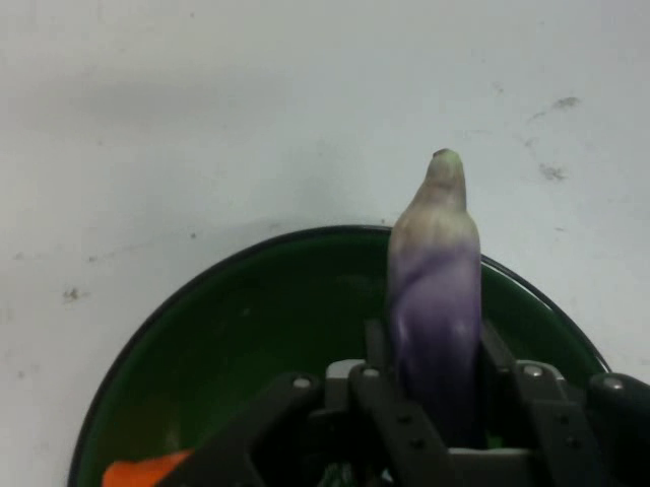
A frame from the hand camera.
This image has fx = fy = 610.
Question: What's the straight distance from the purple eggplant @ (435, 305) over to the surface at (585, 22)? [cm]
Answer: 23.2 cm

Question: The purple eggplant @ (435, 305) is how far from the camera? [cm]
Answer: 15.3 cm

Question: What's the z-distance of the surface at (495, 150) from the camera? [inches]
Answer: 11.7 in

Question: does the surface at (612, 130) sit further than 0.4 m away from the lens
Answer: no

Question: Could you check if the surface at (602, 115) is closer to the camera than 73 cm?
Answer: yes

